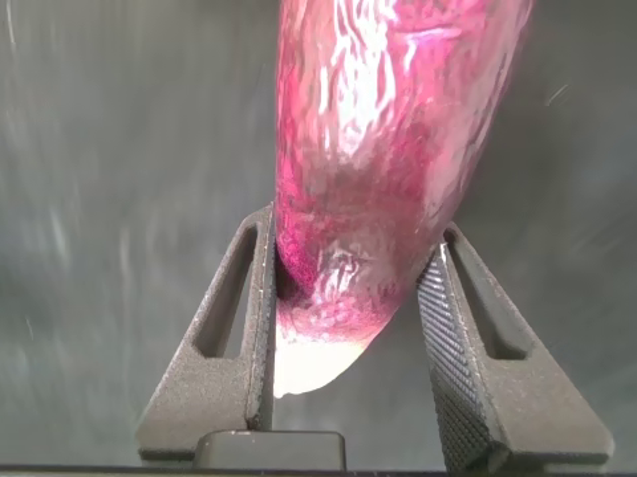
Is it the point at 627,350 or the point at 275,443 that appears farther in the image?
the point at 627,350

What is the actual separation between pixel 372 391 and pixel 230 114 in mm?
178

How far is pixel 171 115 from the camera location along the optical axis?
0.22 m

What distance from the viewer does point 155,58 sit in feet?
0.69

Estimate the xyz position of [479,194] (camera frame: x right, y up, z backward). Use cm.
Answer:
(8.0, 2.2, -21.5)

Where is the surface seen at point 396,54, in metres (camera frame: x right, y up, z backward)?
(0.012, 0.029, -0.068)

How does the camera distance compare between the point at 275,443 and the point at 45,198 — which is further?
the point at 45,198

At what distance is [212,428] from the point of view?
69mm

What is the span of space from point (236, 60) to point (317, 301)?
143 mm

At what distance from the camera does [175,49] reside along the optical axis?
20.6cm

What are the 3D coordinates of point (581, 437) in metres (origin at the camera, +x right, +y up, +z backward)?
(0.042, -0.032, -0.068)

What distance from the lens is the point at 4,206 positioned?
24.7cm

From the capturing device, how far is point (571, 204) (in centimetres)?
21.2

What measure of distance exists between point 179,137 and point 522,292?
0.20 meters

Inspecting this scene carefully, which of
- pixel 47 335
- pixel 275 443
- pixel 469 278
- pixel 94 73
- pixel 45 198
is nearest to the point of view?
pixel 275 443

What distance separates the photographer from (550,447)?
0.220ft

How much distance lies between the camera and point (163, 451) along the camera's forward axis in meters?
0.07

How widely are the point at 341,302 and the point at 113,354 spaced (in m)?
0.22

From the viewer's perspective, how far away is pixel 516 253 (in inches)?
8.77

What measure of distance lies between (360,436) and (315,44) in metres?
0.26

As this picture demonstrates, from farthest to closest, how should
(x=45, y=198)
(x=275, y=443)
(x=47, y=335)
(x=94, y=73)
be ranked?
1. (x=47, y=335)
2. (x=45, y=198)
3. (x=94, y=73)
4. (x=275, y=443)

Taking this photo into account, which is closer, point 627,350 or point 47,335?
point 627,350

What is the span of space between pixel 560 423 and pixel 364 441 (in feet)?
0.74
